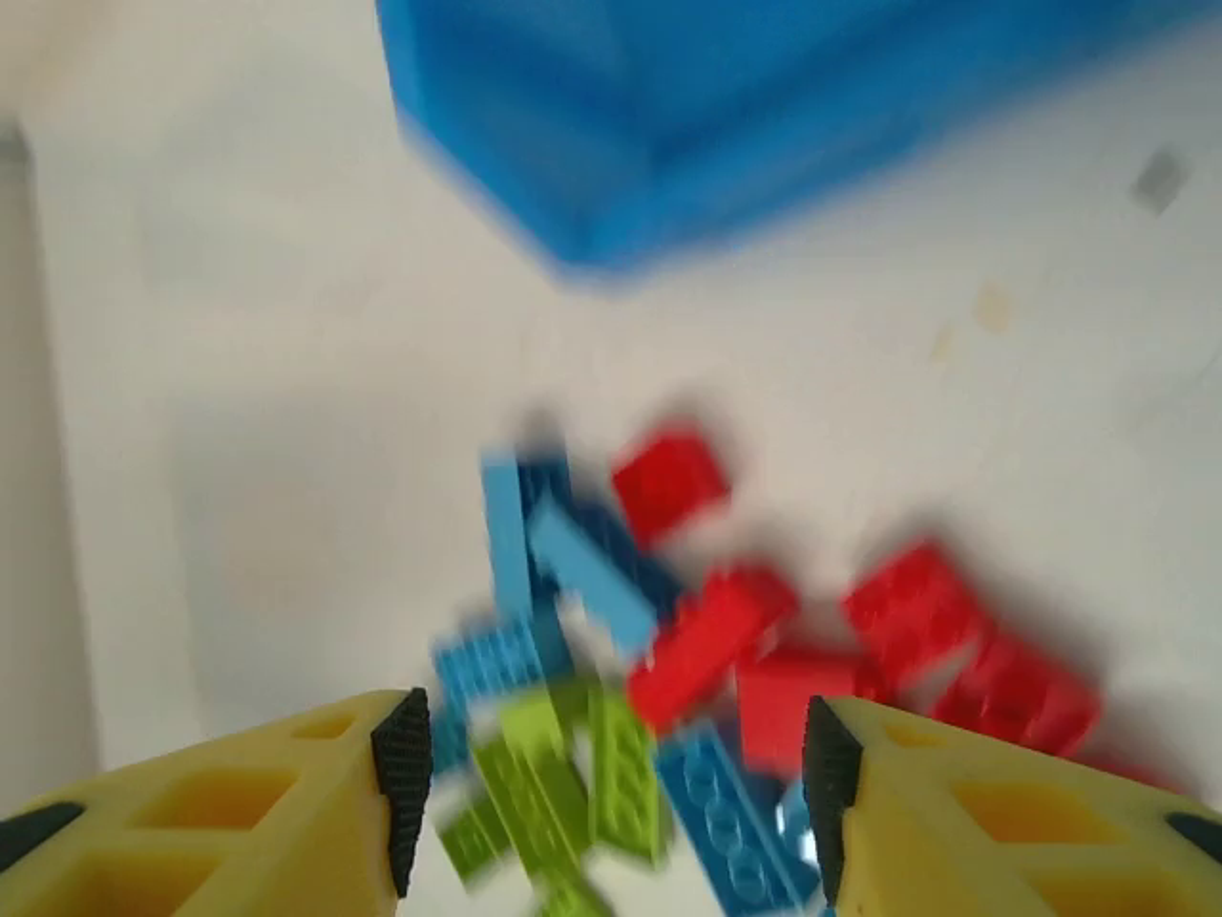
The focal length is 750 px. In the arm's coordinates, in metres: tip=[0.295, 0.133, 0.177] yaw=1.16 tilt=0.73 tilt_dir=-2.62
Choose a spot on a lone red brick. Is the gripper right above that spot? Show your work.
Lone red brick: pixel (669, 478)
Where the gripper would land: (924, 550)
Error right in the picture ≈ -0.085 m
Error up in the picture ≈ 0.017 m
Picture right, in the arm's axes = (cos(yaw), sin(yaw)) = (cos(1.16), sin(1.16)) = (0.399, 0.917)
Picture up, in the arm's axes = (-sin(yaw), cos(yaw)) = (-0.917, 0.399)
Move = error right · picture right + error up · picture up = -0.085 · (0.399, 0.917) + 0.017 · (-0.917, 0.399) = (-0.050, -0.071) m
Goal = tip + move = (0.295, 0.133) + (-0.050, -0.071) = (0.245, 0.062) m
Length of the move = √((-0.050)² + (-0.071)²) = 0.087 m
Lined up (within 0.02 m)? 0.087 ≥ 0.02, so no
